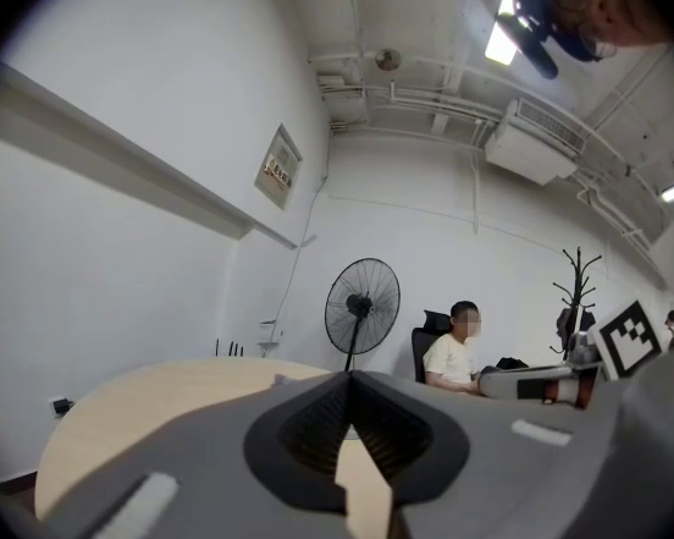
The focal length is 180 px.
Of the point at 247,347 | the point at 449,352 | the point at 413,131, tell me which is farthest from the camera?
the point at 413,131

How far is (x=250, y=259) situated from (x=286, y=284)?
555 mm

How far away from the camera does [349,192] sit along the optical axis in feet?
6.392

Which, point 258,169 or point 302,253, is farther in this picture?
point 302,253

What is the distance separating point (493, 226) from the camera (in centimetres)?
158.0

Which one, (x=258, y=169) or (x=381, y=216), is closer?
(x=258, y=169)

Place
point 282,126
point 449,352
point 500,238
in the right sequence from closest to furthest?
point 449,352
point 282,126
point 500,238

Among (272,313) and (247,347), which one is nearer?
(247,347)

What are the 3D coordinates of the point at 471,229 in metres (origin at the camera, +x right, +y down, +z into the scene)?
(1.399, -0.442, 1.631)

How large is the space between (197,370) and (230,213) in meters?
0.974

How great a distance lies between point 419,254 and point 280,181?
1.426 m

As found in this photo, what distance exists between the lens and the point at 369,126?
1879 mm

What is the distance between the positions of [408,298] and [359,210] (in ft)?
3.392

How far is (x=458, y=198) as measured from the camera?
5.597 ft

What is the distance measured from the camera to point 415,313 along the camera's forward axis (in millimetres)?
1628

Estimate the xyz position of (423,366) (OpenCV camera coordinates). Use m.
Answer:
(0.590, 0.659, 1.080)

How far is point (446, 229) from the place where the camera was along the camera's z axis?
5.539 feet

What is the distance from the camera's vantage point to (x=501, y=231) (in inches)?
61.21

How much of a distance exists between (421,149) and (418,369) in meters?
2.302

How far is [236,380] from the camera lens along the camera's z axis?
1.687 ft

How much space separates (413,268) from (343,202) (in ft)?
3.323

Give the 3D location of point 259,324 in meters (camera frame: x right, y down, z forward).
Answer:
(-0.687, 0.477, 1.505)

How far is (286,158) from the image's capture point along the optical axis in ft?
4.585
